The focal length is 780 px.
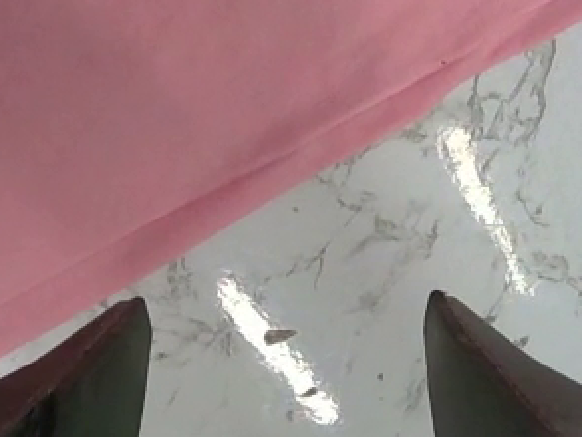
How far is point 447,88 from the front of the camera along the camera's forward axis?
0.698ft

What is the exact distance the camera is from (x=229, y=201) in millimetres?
212

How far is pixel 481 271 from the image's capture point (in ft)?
0.88

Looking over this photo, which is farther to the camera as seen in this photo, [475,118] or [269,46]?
[475,118]

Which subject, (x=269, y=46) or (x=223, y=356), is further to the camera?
(x=223, y=356)

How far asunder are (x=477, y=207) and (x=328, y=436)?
0.10 metres

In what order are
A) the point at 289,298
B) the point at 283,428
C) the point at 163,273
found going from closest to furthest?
the point at 163,273 → the point at 289,298 → the point at 283,428

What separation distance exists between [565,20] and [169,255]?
128mm

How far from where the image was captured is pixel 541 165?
0.815 ft

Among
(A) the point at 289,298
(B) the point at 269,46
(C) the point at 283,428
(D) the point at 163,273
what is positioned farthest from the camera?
(C) the point at 283,428

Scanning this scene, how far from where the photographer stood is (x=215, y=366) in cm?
24.8

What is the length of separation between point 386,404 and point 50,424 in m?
0.22

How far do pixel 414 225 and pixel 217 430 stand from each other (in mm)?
97

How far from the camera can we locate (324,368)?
268 millimetres

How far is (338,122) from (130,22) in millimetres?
62

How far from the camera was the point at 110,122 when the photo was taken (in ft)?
0.62

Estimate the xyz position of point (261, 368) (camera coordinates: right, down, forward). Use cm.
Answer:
(-1.0, 4.9, 25.6)

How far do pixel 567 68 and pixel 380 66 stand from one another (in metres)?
0.06

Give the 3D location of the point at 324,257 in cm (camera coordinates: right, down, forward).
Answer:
(1.0, 1.2, 23.8)

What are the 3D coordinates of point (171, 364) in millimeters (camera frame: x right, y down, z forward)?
(-37, 45, 241)

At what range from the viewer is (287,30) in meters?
0.19

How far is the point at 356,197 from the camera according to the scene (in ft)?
0.75

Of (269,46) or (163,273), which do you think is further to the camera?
(163,273)
